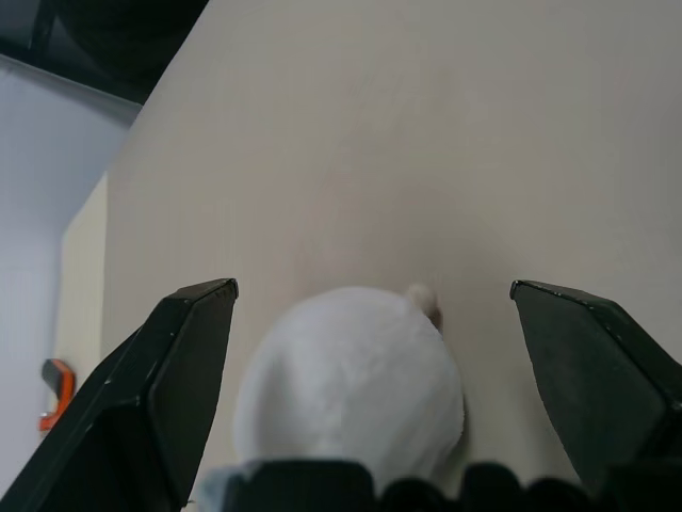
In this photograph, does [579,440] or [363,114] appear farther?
[363,114]

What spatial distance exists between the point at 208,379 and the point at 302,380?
4.8 centimetres

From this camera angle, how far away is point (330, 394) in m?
0.12

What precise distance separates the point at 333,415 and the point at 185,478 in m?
0.05

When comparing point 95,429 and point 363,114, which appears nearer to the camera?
point 95,429

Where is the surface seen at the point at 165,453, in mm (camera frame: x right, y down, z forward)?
(-26, 29, 62)

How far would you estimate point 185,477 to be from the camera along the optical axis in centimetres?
6.9

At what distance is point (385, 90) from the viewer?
0.754ft

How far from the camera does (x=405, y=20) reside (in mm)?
229

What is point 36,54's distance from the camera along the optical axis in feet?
2.67

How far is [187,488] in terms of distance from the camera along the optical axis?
6.9 cm

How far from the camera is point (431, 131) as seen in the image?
20.2 cm

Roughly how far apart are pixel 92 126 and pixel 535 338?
3.260 feet

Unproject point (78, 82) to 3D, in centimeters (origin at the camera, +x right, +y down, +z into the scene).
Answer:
(-54.4, -36.5, 85.9)

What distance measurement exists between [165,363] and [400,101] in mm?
194

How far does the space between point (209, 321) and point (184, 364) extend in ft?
0.05

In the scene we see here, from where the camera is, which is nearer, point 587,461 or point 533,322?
point 587,461

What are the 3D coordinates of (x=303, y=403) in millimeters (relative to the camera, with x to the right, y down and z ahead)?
(-11, 42, 121)

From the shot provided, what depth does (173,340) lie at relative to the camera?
0.220ft

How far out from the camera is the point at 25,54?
807mm

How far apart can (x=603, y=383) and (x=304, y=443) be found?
7.8 cm

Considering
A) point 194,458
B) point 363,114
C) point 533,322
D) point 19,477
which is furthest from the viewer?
point 363,114

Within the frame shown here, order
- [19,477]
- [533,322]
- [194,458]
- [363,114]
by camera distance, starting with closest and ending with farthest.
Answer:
1. [19,477]
2. [194,458]
3. [533,322]
4. [363,114]
